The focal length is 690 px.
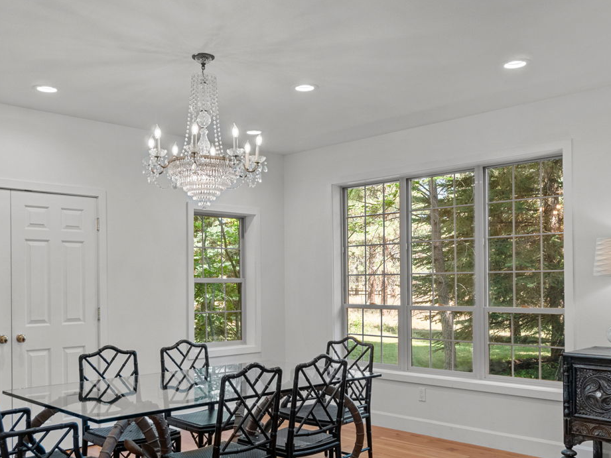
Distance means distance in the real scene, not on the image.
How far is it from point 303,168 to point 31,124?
2.70m

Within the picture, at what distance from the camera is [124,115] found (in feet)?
18.0

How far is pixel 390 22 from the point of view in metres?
3.69

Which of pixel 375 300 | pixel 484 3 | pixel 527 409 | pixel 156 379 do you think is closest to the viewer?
pixel 484 3

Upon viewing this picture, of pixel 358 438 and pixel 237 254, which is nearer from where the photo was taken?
pixel 358 438

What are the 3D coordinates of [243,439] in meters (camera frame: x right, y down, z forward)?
(-0.33, 1.10, 3.52)

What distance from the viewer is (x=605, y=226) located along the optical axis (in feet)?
16.1

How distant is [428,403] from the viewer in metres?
5.87

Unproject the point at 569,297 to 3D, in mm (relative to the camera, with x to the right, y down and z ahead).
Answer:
(1905, 512, 5047)

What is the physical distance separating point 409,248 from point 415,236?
12 centimetres

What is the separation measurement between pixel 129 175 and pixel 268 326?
6.87 ft

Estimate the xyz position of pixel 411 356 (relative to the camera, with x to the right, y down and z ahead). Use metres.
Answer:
(0.95, 1.16, 6.17)

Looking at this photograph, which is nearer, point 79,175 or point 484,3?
point 484,3

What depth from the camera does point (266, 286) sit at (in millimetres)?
6890

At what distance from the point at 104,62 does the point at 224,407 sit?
221 centimetres

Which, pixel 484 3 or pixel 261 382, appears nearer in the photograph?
pixel 484 3

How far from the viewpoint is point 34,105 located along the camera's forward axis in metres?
5.16

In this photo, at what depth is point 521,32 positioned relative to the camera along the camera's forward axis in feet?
12.7

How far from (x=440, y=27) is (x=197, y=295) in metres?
3.66

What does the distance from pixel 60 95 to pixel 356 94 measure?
2101mm

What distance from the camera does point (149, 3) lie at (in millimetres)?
3385

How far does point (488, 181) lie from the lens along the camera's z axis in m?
5.69

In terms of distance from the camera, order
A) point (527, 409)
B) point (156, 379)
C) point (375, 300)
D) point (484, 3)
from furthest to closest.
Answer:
point (375, 300)
point (527, 409)
point (156, 379)
point (484, 3)
